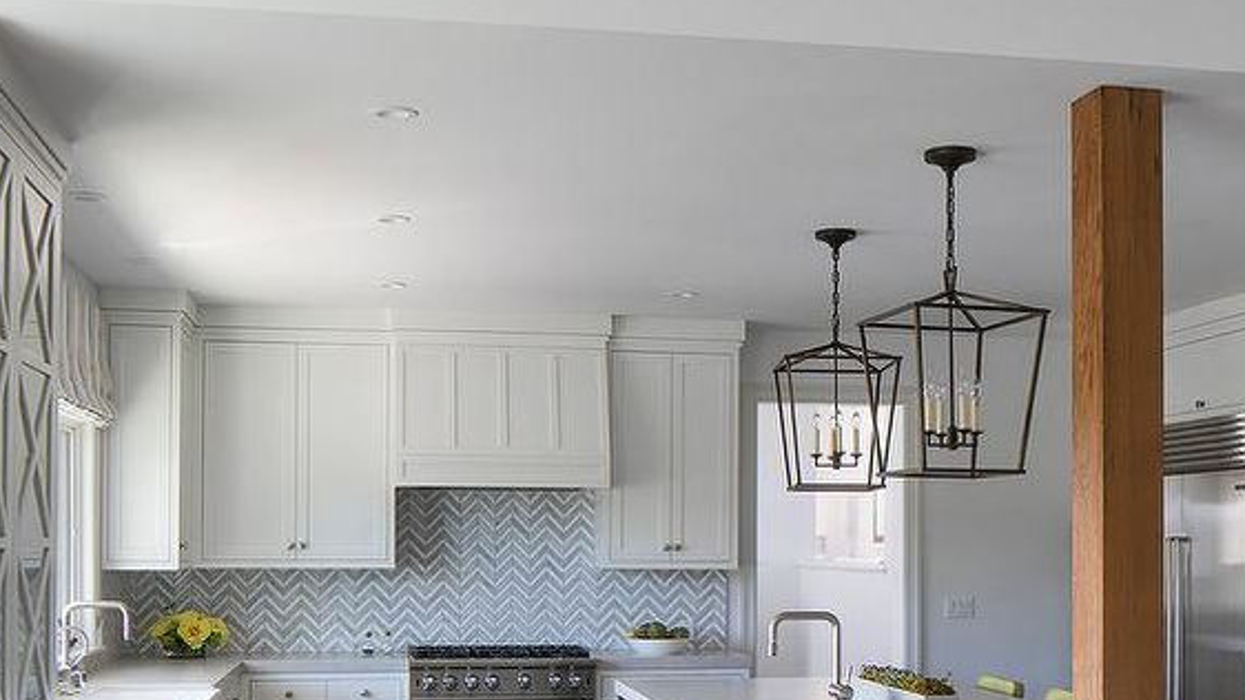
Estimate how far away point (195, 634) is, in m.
6.840
